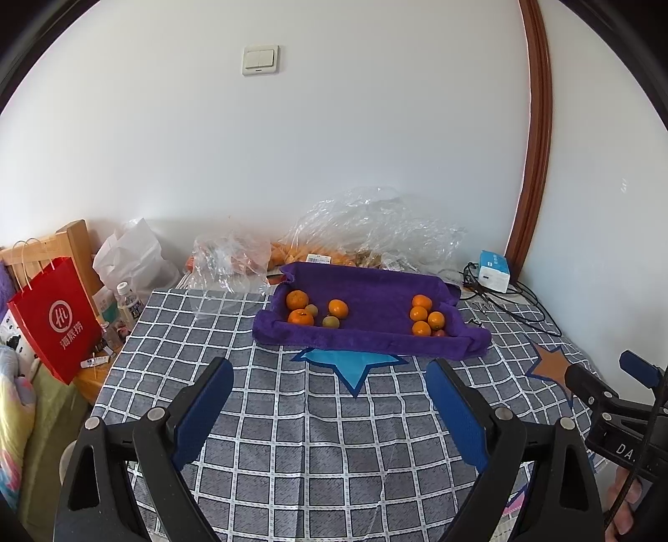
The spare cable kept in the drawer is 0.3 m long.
- which is deeper the point at (390, 146) or the point at (409, 466)
- Of the point at (390, 146) and the point at (409, 466), the one farther from the camera is the point at (390, 146).
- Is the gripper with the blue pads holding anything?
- No, its jaws are open and there is nothing between them.
- depth of the point at (294, 166)
Measure in meters.
- In this image, the depth of the point at (294, 166) is roughly 0.568 m.
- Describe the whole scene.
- A table with a patterned cloth stands against a plain wall, with small round fruits resting on a piece of soft fabric. Clear plastic bags and some cables lie toward the back of the table. On the left there is part of a bed and a shopping bag, and gripper jaws reach in from the bottom.
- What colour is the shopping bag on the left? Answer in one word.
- Red
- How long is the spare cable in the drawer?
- The spare cable in the drawer is 0.3 m long.
- Checking: how far is the purple towel @ (372, 307) from my camera right now in meters?
- Measured from the camera, the purple towel @ (372, 307) is 0.484 m away.
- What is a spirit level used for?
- A spirit level is used to check whether a surface is perfectly horizontal or vertical.
- Between the checked cloth @ (317, 438) and the blue star @ (349, 363), which is further from where the shot was taken?
- Checking the blue star @ (349, 363) against the checked cloth @ (317, 438), the farther from the camera turns out to be the blue star.
